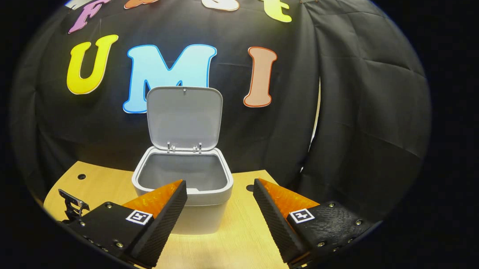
Operator: Give your best guess for how wide the white lid seen at x=183, y=107 is. Use a full sentence.
Robot: The real-world width of the white lid seen at x=183, y=107 is close to 19.1cm.
Operator: how far is it the pale desktop bin seen at x=183, y=156 to the white lid seen at x=183, y=107
Use a full sentence.
Robot: Taking depth into account, the pale desktop bin seen at x=183, y=156 and the white lid seen at x=183, y=107 are 16.2cm apart.
